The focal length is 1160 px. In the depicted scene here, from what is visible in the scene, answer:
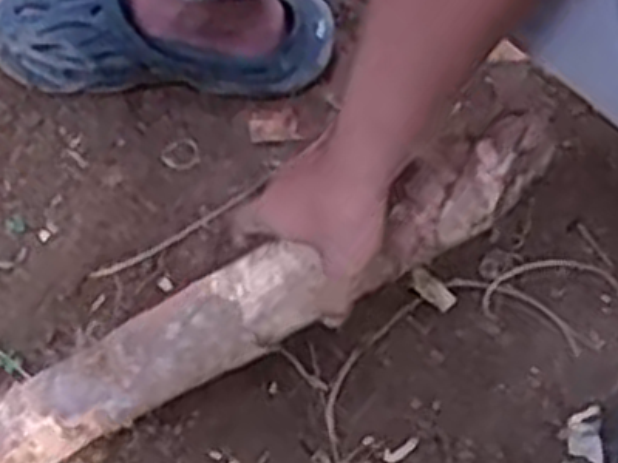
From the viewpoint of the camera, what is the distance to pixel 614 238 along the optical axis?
88.6 cm

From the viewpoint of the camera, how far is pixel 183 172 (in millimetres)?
928

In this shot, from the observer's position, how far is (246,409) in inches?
34.75

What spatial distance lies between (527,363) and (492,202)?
0.167 metres

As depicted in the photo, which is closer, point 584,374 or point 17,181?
point 584,374

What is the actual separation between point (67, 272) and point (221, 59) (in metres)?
0.209

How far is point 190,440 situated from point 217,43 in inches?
11.80

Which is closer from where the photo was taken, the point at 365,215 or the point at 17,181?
the point at 365,215

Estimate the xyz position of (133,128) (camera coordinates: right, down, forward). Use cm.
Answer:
(-14.2, -8.3, 95.8)

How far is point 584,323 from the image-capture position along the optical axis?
34.01 inches

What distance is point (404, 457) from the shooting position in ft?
2.796

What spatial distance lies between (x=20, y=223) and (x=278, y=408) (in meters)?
0.259

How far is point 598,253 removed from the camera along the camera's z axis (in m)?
0.883

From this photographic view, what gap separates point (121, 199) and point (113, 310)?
91 mm

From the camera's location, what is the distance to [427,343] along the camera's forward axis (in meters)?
0.874

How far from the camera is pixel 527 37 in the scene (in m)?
0.609

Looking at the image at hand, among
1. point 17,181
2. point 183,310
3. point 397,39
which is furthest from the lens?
point 17,181

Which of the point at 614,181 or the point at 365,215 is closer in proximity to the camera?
the point at 365,215

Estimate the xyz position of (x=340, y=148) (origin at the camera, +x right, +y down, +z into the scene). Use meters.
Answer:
(0.017, -0.045, 0.630)

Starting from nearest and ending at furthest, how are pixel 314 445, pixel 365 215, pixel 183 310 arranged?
pixel 365 215 → pixel 183 310 → pixel 314 445

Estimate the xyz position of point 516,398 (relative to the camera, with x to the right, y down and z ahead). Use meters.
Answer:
(0.155, 0.126, 0.853)

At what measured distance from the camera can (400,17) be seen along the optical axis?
565 millimetres

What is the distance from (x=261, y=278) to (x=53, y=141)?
0.280 metres
